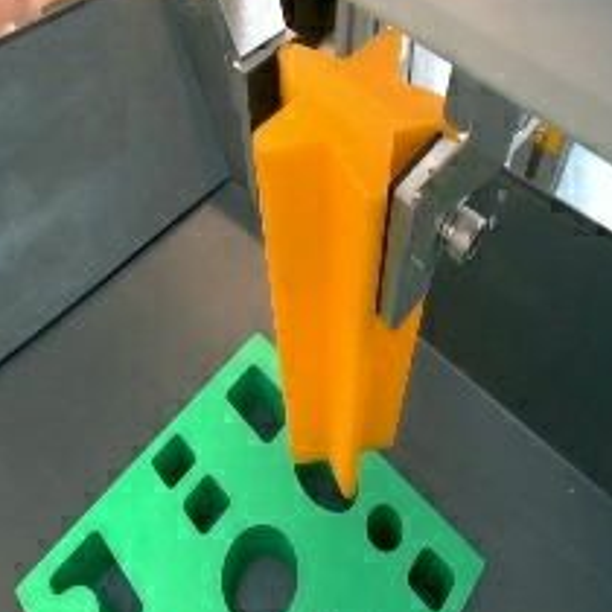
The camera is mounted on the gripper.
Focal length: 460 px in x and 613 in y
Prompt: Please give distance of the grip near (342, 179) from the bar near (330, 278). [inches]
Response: 1.4 in

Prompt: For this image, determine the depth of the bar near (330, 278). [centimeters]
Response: 14.6 cm

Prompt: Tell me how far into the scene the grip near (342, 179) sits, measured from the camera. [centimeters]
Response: 11.5 cm

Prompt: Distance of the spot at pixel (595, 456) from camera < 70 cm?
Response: yes

